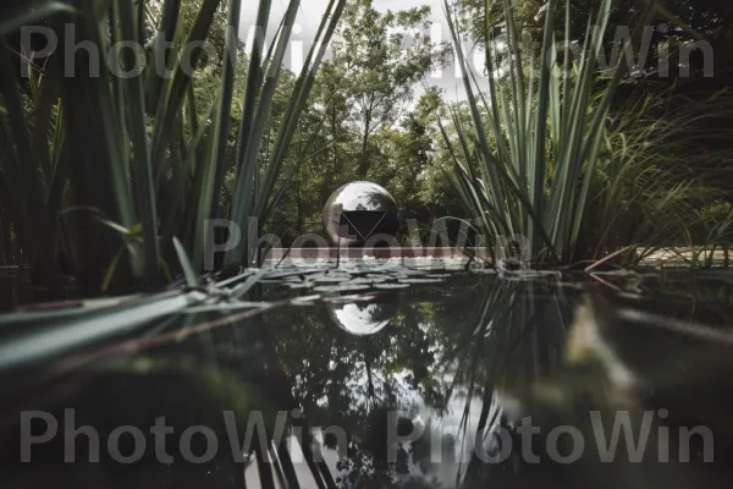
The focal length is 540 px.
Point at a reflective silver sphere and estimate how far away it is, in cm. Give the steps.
Position in the image: (361, 215)
Edges: (324, 216), (396, 214)
Apparent span = √((396 − 324)² + (216 − 214)²) = 72 px
True span ≈ 50.0 cm
Depth = focal length × true span ÷ apparent span = 540 × 50.0 ÷ 72 = 375.0 cm
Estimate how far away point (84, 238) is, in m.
0.74
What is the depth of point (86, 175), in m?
0.71
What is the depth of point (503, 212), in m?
1.15
